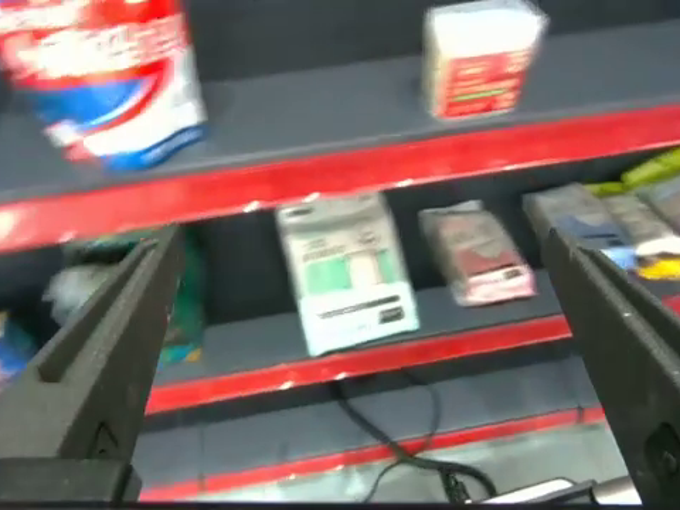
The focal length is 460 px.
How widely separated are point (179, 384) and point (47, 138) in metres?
0.393

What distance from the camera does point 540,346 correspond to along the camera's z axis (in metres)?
1.121

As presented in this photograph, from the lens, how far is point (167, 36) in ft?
1.167

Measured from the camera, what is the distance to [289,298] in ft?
2.549

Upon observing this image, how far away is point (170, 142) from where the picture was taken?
0.404 m

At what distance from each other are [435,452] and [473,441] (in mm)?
92

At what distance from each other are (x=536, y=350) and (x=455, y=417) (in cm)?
26.2

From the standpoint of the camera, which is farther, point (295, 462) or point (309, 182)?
point (295, 462)

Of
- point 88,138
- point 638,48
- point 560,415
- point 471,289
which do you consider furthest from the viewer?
point 560,415

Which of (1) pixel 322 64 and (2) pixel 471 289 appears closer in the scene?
(1) pixel 322 64

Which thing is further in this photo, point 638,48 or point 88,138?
point 638,48

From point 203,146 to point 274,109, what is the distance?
0.260ft

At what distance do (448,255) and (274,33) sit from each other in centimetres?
44.9

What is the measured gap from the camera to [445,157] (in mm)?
428

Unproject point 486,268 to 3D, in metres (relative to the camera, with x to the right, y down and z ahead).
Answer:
(0.242, 0.023, 0.774)

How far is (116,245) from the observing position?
0.618 meters

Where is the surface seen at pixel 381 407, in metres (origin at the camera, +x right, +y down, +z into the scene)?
(0.093, 0.342, 1.041)

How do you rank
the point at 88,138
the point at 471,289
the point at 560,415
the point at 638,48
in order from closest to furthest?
the point at 88,138 → the point at 638,48 → the point at 471,289 → the point at 560,415

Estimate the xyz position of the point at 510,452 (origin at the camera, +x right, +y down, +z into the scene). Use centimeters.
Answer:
(40.4, 46.8, 109.7)

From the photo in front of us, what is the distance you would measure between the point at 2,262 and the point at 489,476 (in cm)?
109.9

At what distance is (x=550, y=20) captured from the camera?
52.4 cm

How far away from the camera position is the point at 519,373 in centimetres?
109.0

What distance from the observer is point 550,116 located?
42.4 centimetres
